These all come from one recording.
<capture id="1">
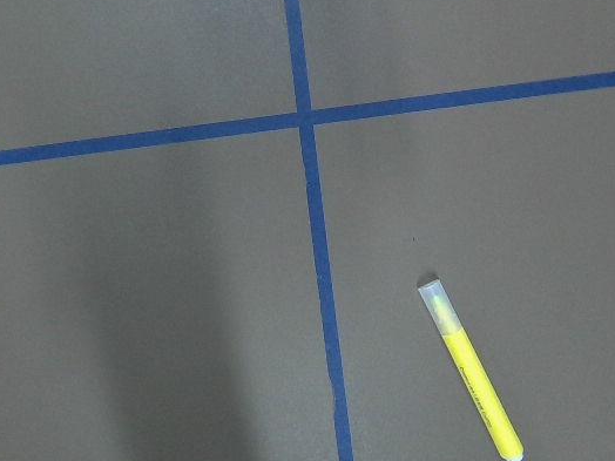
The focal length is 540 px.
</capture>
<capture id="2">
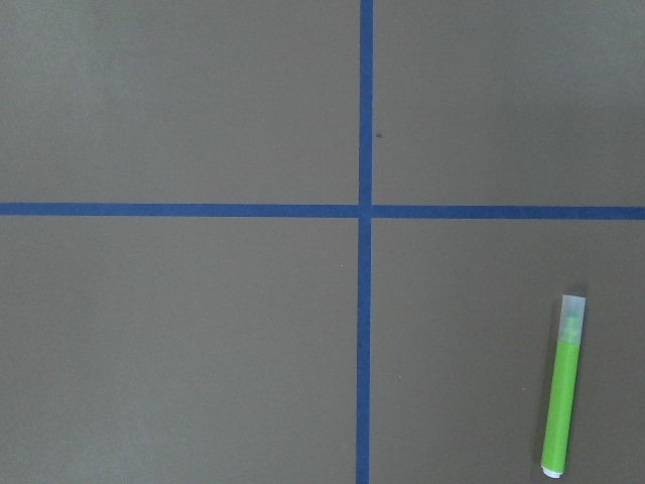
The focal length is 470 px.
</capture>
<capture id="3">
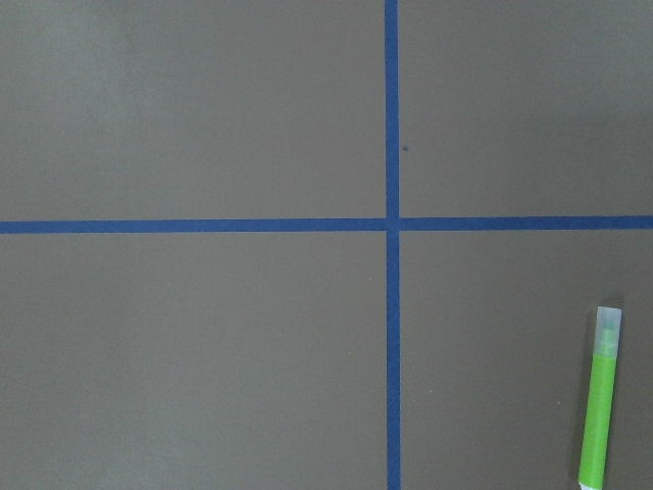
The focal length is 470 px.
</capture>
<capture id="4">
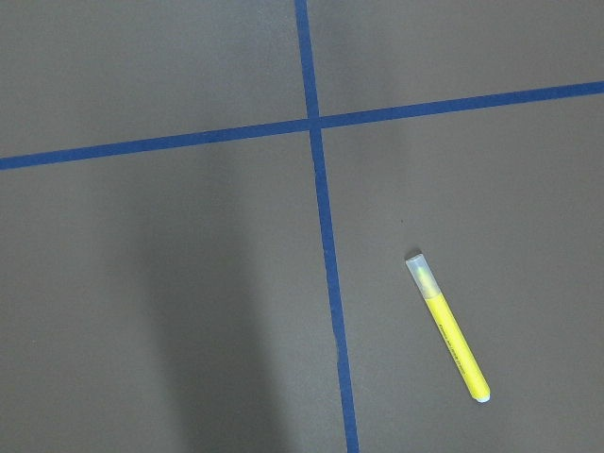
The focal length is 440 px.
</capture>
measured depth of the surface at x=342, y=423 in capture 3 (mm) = 364
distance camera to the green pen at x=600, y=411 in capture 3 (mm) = 346
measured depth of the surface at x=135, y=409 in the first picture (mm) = 374
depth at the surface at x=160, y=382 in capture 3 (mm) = 374
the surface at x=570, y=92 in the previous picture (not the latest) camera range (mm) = 359
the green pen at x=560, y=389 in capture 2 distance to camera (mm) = 355
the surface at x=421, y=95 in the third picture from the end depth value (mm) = 365
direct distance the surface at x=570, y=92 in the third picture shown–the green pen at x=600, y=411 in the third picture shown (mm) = 238
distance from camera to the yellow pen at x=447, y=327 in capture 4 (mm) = 365
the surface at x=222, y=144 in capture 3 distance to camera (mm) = 375
